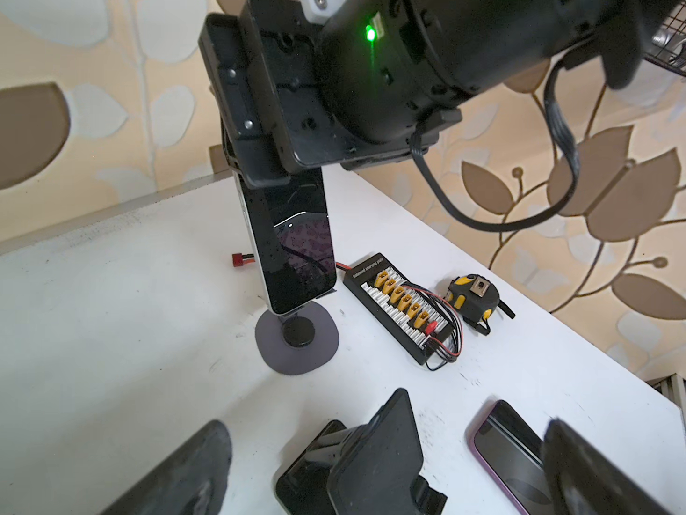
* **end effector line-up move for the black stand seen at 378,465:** Left: 0.5 cm and down: 9.2 cm.
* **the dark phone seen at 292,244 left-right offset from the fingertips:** Left: 7.8 cm.
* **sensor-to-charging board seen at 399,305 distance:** 38.7 cm.
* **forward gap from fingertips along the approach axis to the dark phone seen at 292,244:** 18.1 cm.
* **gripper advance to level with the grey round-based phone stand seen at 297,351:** 18.6 cm.
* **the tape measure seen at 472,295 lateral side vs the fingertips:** Right.
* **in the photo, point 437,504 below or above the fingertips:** Below.
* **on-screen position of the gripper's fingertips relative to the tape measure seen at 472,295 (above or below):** Below.
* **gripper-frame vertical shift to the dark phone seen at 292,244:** Down: 2.0 cm.
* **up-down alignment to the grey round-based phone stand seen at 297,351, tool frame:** Down: 13.5 cm.
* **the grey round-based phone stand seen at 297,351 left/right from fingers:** Left: 9.0 cm.
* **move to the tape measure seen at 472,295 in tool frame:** Right: 11.5 cm, down: 13.7 cm and forward: 28.5 cm.
